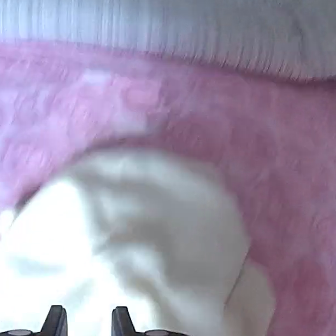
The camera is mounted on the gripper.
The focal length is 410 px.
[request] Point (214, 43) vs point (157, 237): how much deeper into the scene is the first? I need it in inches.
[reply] Around 10.7 inches.
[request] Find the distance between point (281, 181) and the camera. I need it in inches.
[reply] Around 28.3 inches.
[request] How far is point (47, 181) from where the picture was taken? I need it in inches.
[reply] Around 23.1 inches.
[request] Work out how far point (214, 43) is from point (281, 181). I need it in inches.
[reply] Around 11.8 inches.
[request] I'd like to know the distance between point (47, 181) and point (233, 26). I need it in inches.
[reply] Around 19.7 inches.
